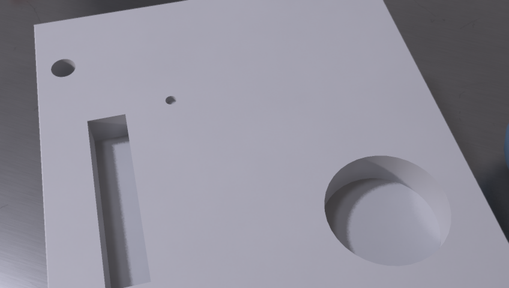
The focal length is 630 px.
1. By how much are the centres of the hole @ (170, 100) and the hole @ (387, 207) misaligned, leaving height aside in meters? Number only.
0.099
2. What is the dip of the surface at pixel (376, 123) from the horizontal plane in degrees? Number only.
0
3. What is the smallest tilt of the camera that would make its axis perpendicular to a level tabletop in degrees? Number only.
35
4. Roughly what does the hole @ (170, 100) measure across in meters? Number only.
0.005
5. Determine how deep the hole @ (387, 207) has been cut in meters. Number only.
0.017
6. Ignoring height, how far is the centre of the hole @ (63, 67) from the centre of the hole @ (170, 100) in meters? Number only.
0.052
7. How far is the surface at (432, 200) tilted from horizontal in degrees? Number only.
90
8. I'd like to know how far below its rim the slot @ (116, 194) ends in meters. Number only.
0.014
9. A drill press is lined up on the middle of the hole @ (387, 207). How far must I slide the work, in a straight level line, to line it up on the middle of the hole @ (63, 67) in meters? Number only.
0.150
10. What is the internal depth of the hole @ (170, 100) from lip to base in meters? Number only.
0.003
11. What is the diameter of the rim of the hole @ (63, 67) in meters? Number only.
0.011
